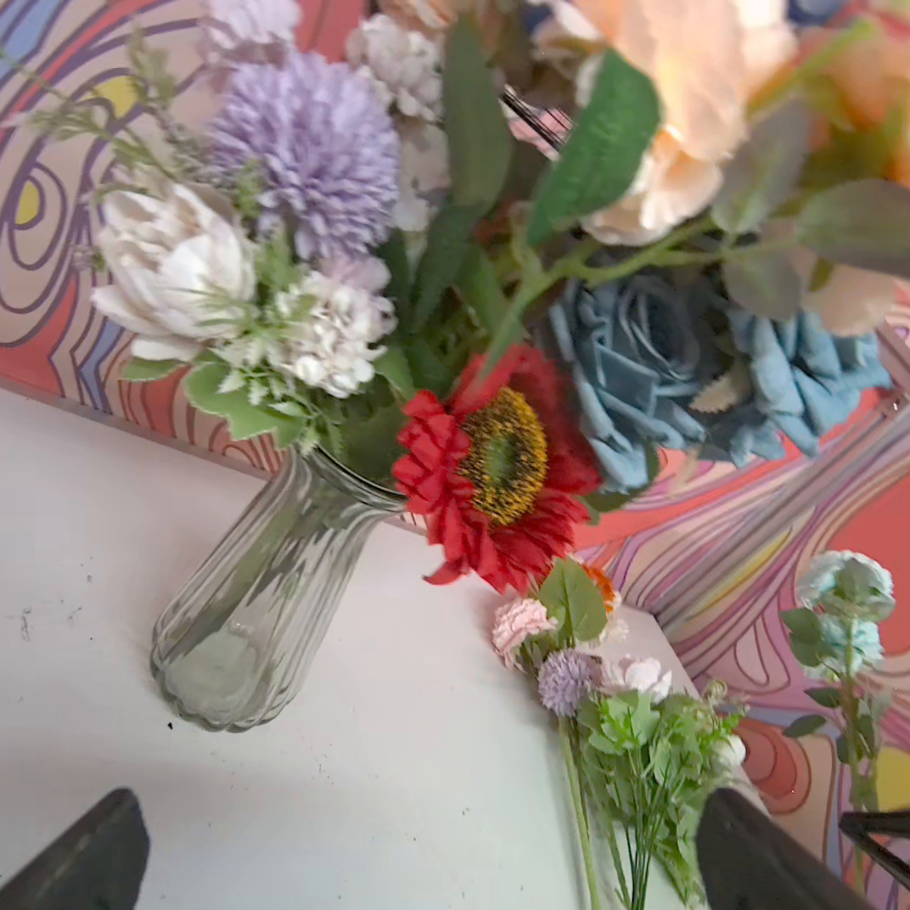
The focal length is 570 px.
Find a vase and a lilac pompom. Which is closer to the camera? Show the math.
Vase: at (243, 624), depth: about 33.2 cm
Lilac pompom: at (306, 121), depth: about 17.7 cm
Compare the depths: 17.7 < 33.2
Closer: lilac pompom
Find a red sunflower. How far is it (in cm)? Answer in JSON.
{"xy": [497, 469], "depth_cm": 22.1}
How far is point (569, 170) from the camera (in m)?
0.142
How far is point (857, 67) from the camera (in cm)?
12.9
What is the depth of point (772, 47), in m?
0.136
